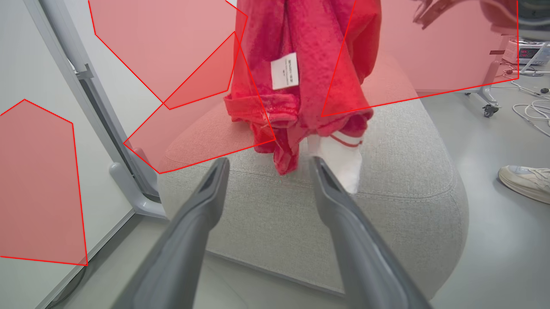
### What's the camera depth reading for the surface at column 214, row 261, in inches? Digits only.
22.3

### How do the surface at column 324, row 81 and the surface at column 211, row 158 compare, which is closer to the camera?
surface at column 324, row 81

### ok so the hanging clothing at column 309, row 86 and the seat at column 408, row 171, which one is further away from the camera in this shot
seat

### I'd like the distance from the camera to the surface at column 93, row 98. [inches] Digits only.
20.7

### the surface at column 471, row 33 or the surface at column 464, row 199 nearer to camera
surface at column 464, row 199

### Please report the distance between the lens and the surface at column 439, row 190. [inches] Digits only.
10.6

